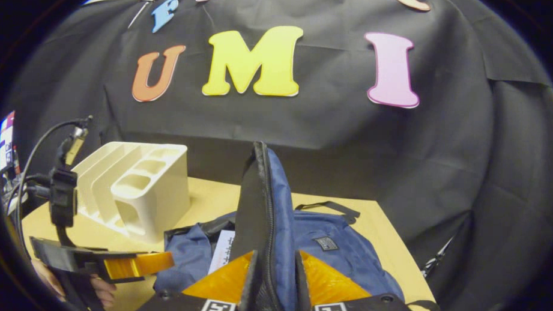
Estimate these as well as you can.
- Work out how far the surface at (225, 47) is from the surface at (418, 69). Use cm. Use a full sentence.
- A straight line from the surface at (225, 47) to the surface at (418, 69) would be 65.7 cm long.
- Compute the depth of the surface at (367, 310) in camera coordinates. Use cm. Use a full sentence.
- Relative to the camera, the surface at (367, 310) sits at a depth of 4.8 cm.
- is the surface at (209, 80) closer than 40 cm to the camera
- No
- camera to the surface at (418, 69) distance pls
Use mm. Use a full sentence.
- In this image, the depth of the surface at (418, 69) is roughly 443 mm.
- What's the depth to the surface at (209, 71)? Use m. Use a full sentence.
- From the lens, the surface at (209, 71) is about 0.646 m away.
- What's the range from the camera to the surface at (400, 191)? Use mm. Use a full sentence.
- From the viewpoint of this photo, the surface at (400, 191) is 552 mm away.
